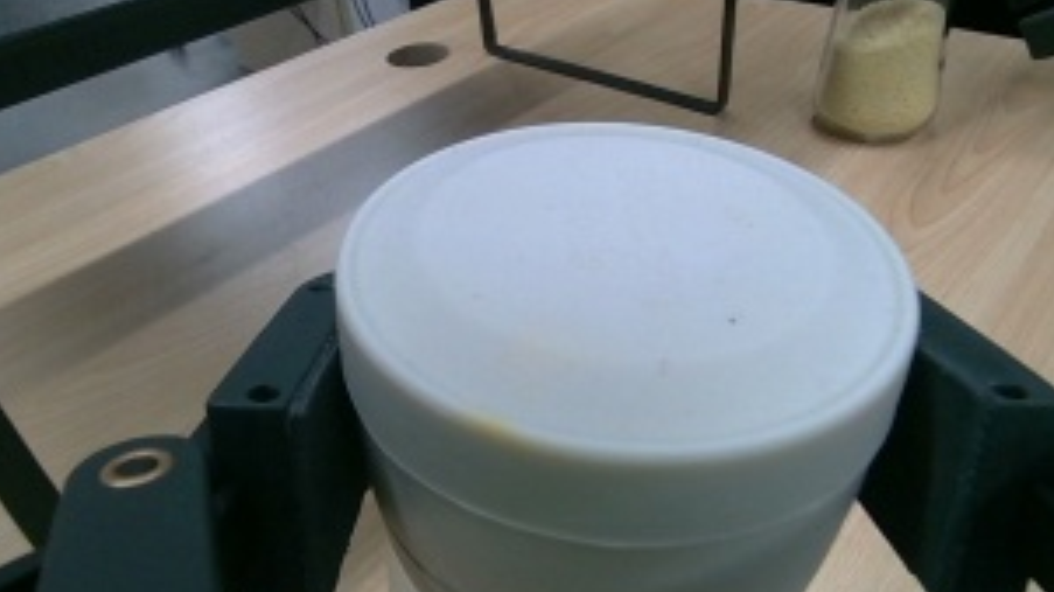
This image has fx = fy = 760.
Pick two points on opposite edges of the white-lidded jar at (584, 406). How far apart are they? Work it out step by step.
Actual size ~ 5.0 cm
Endpoints: (355, 406), (898, 406)
Apparent size = 898 - 355 = 543 px
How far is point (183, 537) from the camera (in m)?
0.060
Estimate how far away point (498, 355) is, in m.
0.066
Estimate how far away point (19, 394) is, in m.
0.310
